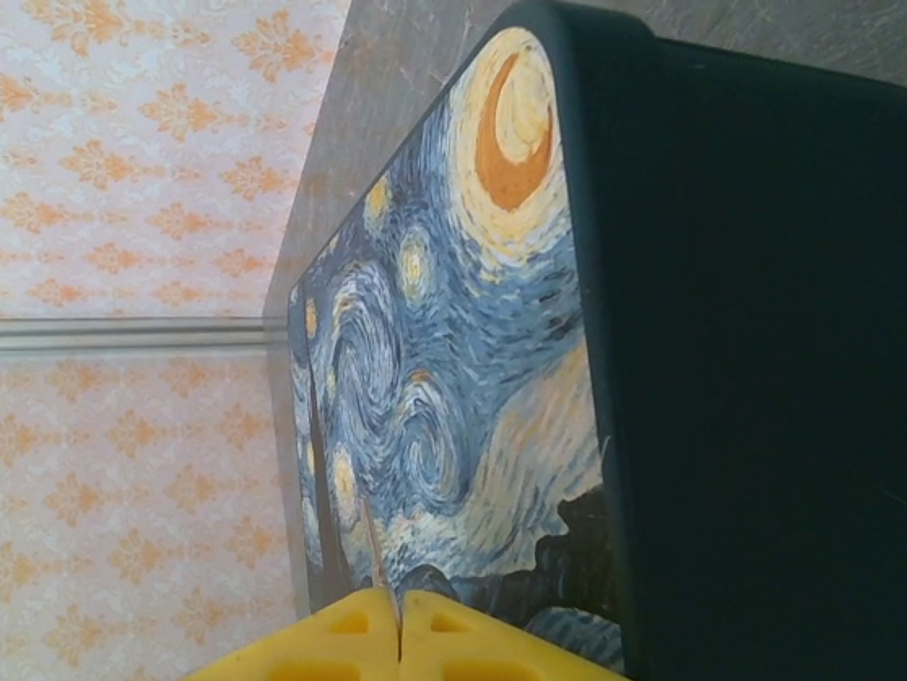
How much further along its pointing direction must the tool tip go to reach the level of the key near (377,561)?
~5.4 centimeters
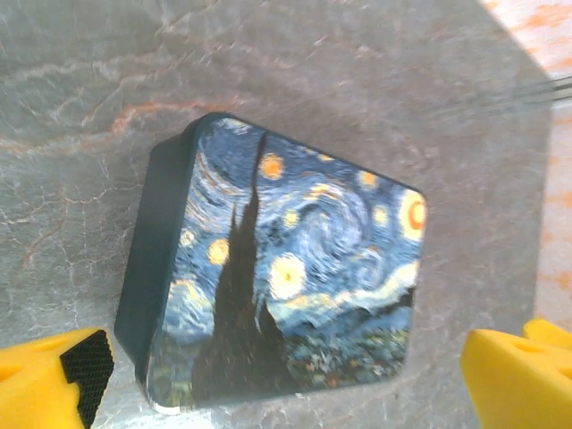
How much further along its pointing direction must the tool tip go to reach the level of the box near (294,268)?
~7.9 centimeters
